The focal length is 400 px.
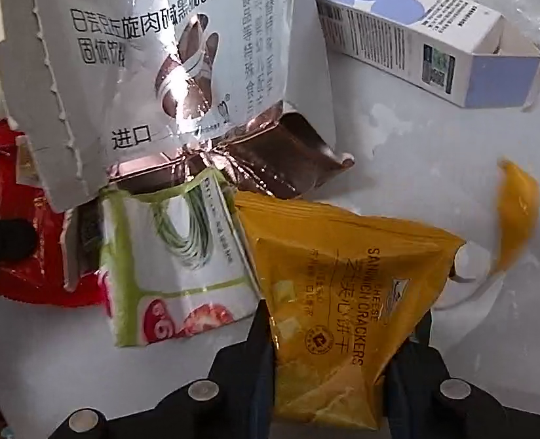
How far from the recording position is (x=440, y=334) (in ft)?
0.404

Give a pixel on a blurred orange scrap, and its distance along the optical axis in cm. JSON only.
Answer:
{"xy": [517, 218], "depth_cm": 12.6}

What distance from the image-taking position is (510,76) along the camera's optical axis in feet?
0.432

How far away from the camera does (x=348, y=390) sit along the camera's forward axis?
0.275ft

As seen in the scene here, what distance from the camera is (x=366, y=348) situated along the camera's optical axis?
8.4 centimetres

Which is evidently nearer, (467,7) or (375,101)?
(467,7)

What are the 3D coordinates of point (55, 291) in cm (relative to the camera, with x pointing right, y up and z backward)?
(-9.6, -3.2, -16.0)

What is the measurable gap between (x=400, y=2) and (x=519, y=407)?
0.518 ft

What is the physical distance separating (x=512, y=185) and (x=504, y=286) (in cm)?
3.9

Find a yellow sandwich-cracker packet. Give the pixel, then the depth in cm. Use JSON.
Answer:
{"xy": [341, 291], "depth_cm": 8.5}

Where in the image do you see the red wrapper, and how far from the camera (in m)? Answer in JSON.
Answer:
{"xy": [49, 274], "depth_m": 0.159}

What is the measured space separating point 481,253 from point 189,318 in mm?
107

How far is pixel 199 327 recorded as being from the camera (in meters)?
0.140

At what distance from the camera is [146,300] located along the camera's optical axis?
0.447 ft

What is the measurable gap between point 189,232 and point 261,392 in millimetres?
74

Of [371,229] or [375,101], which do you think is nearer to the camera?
[371,229]

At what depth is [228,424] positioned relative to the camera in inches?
2.71

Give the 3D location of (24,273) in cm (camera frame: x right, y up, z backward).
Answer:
(-10.9, -2.3, -15.4)

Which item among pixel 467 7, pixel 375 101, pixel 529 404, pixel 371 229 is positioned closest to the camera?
pixel 371 229

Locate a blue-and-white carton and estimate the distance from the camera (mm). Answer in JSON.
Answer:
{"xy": [432, 42], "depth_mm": 134}

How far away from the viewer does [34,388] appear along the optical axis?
0.518ft
